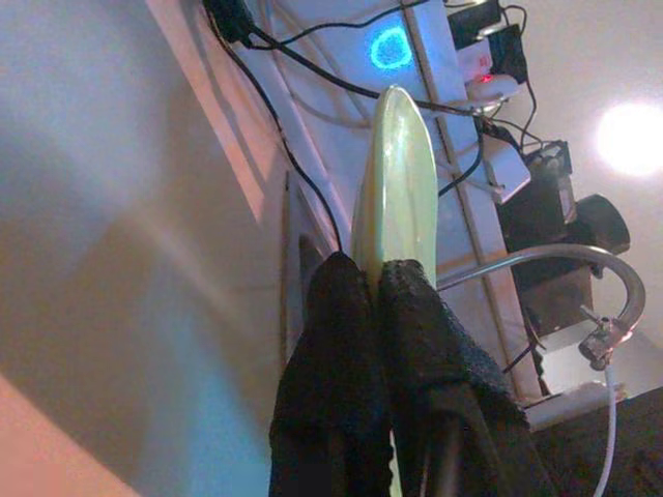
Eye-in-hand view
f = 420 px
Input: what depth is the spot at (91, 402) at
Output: 88mm
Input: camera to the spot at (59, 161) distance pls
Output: 107mm
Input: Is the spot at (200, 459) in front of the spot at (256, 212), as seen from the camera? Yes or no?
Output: yes
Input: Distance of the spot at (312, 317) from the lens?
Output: 75mm
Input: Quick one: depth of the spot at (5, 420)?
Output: 71mm
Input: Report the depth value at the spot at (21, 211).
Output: 89mm
